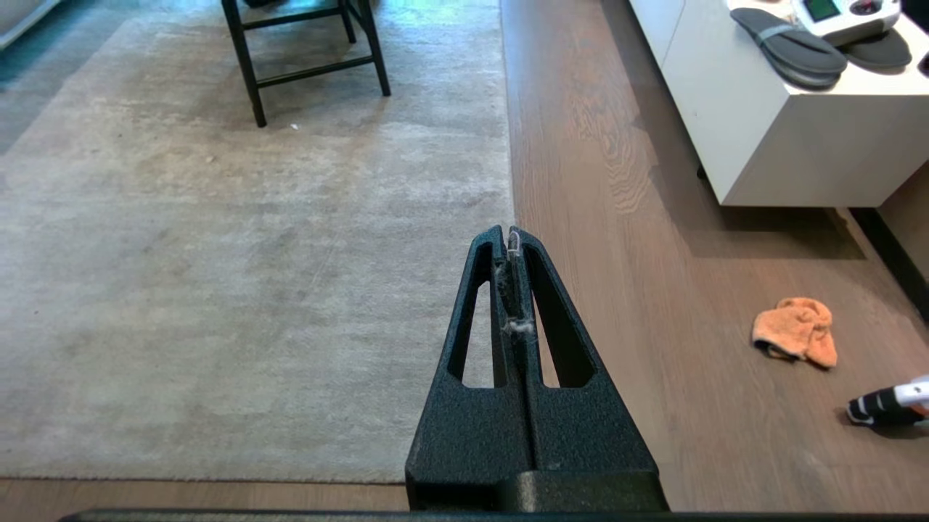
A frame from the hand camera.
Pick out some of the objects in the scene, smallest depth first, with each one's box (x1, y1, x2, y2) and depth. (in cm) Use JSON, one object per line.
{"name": "white cabinet", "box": [633, 0, 929, 207], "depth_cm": 95.5}
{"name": "orange cloth", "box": [752, 297, 838, 368], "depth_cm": 99.2}
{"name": "gray rug", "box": [0, 0, 513, 482], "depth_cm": 107.2}

